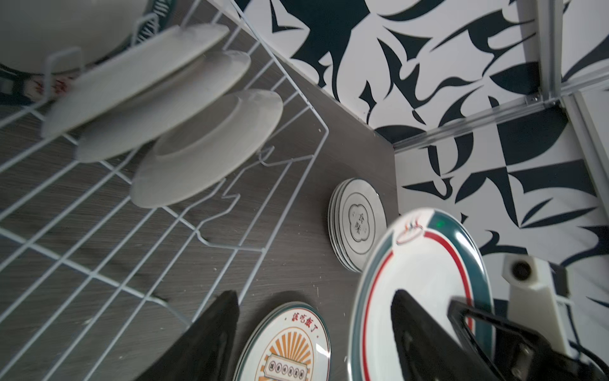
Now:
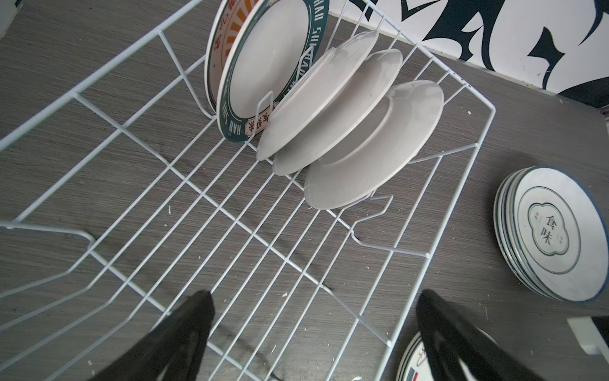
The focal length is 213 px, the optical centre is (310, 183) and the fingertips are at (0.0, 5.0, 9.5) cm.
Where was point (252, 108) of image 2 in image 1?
[35, 61]
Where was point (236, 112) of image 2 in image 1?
[5, 62]
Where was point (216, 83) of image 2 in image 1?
out of view
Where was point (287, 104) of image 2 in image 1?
[107, 68]
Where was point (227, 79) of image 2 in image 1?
out of view
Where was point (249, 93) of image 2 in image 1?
[29, 39]
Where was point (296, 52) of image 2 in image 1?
[130, 11]
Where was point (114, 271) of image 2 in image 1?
out of view
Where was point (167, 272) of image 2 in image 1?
out of view
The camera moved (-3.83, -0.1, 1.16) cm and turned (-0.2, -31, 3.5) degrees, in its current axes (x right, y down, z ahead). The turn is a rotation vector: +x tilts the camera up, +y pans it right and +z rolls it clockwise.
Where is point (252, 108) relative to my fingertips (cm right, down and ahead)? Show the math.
In image 1: (35, 61)
Lens distortion: small
Corrected for the turn = (35, 61) rotated by (0.2, 31, -3.5) degrees = (223, 111)
Shift in x = 223 - 252 = -29 px
Pixels from centre = 223 - 310 = -87 px
Depth = (focal length * move right - pixels from centre * move ahead) / shift = (213 * (-3.83) - (-87) * 1.16) / (-29) = (-815.79 - (-100.92)) / (-29) = -714.87 / (-29) = 24.7 cm
Right of the camera ~ -6.8 cm
Down from the camera ~ -8.2 cm
From the fingertips = (right, down, depth) - fingertips = (-6.8, -8.2, 24.7) - (0.0, 5.0, 9.5) = (-6.8, -13.2, 15.2) cm
If I closed now, would that point be between the fingertips? no
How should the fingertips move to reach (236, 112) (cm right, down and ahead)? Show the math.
In image 1: (5, 62)
Lens distortion: small, but non-square pixels can throw off triangulation
Estimated depth ~ 23.5 cm
Right of the camera ~ -8.2 cm
Down from the camera ~ -7.4 cm
From the fingertips = (right, down, depth) - fingertips = (-8.2, -7.4, 23.5) - (0.0, 5.0, 9.5) = (-8.2, -12.4, 14.0) cm
If I closed now, would that point be between the fingertips? no
